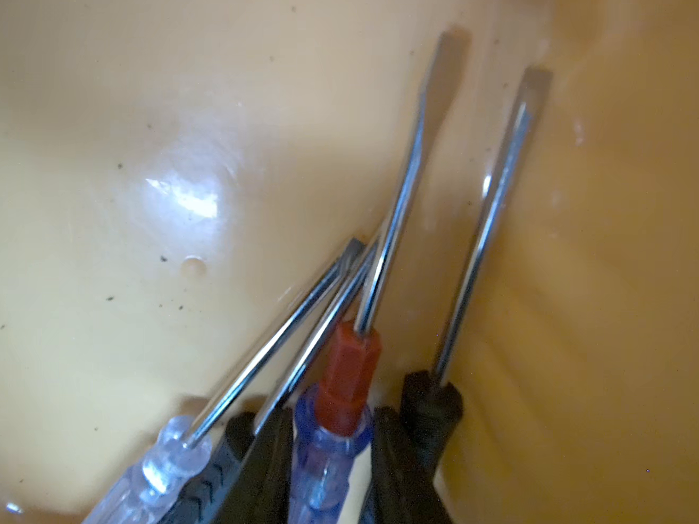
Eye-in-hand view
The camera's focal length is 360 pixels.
Moving the screwdriver at (347,371) over to the box at (52,150) requires a horizontal shift in the frame to the left.
The box at (52,150) is the target; the vertical direction the screwdriver at (347,371) needs to travel in the image is up.
